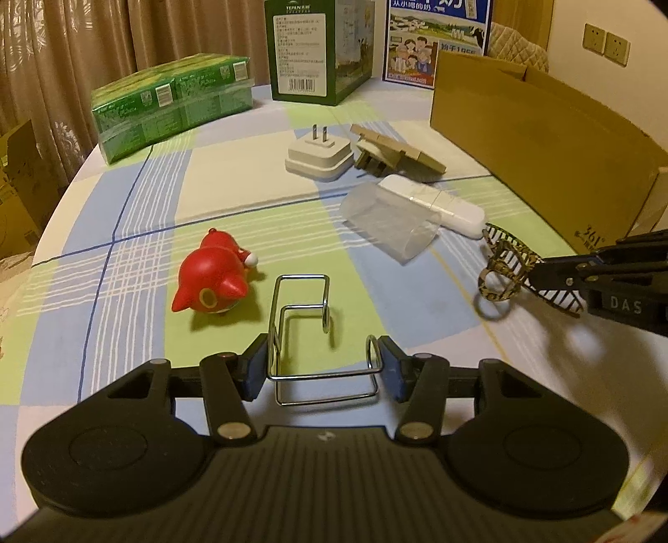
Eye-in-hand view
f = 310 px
A string stretched from the spot at pixel (191, 272) to the spot at pixel (336, 370) would measure 10.6 cm.
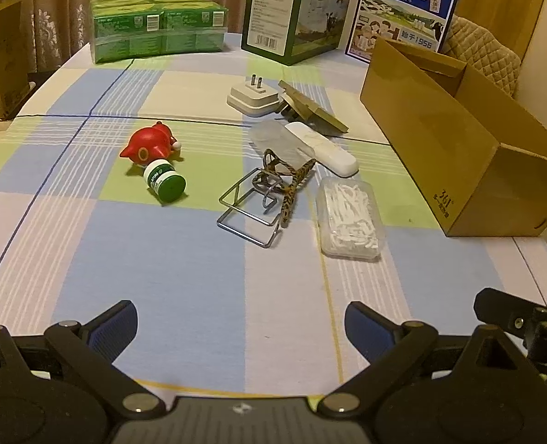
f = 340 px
A string stretched from the spot at pixel (148, 82) to the spot at pixel (149, 328) would measure 42.9 cm.
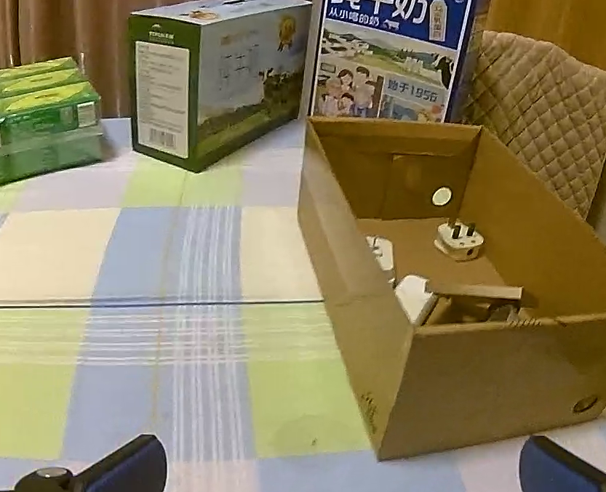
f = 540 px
A string stretched from the spot at pixel (407, 363) to the spot at pixel (463, 424) would measure 9.4 cm.
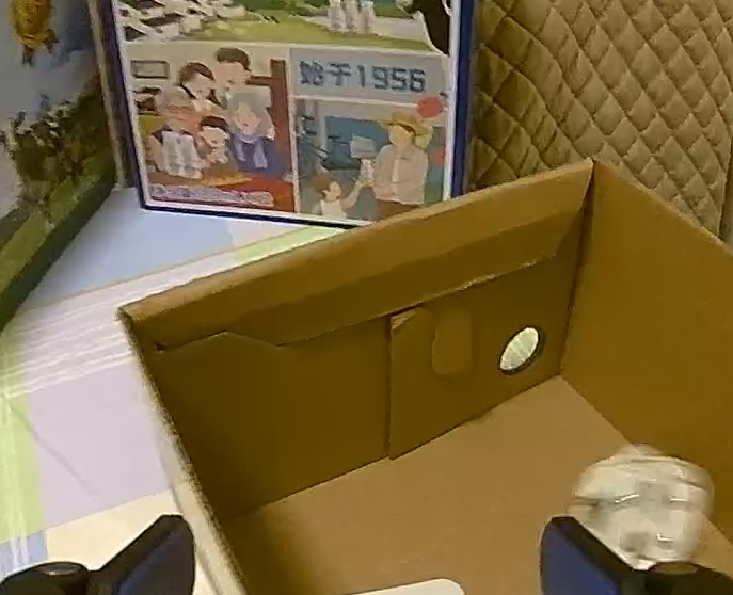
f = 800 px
A string stretched from the spot at pixel (679, 251) to the spot at pixel (607, 110) would measure 39.5 cm.
